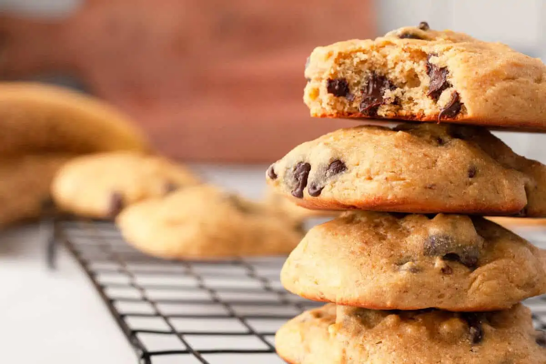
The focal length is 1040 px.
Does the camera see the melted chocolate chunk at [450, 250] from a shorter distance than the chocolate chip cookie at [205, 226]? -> Yes
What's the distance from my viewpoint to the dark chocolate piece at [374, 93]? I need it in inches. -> Around 9.1 inches
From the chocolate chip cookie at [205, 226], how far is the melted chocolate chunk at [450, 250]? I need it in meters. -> Around 0.143 meters
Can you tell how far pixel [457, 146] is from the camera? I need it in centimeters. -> Around 23.1 centimeters
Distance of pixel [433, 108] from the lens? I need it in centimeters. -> Around 22.4 centimeters
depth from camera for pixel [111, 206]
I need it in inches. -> Around 15.8 inches
